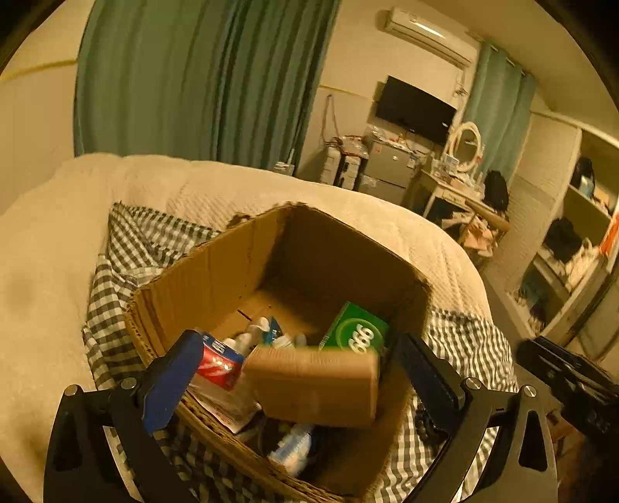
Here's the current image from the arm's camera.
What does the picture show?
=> A gripper is over an open cardboard box of small packages and tubes, which sits on a checked cloth on a bed in a bedroom.
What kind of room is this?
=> It looks like a bedroom, with a bed, curtains and a wall-mounted screen.
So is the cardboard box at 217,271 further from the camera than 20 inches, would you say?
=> No.
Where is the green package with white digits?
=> It is inside the open cardboard box.
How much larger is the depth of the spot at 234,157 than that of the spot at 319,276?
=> About 71.9 inches.
